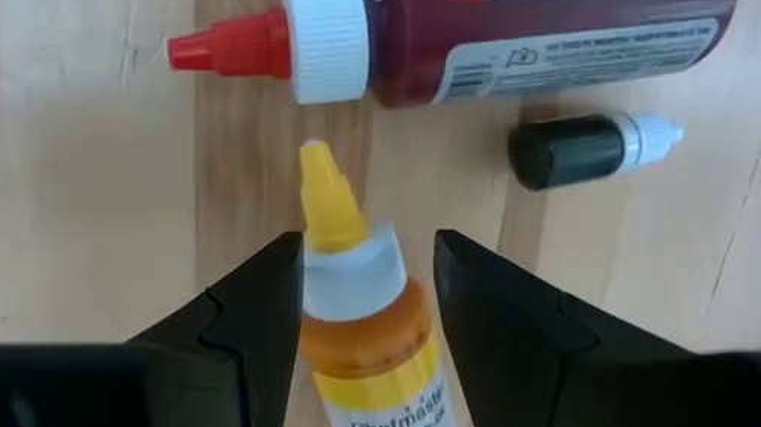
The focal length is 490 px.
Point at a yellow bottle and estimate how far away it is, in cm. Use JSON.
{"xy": [361, 332], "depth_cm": 10.8}
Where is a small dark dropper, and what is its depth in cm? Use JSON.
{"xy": [591, 152], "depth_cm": 12.6}
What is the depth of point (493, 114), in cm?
13.7
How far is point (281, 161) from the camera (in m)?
0.13
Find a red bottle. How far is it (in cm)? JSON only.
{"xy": [523, 15], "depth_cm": 9.6}
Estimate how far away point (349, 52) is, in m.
0.10
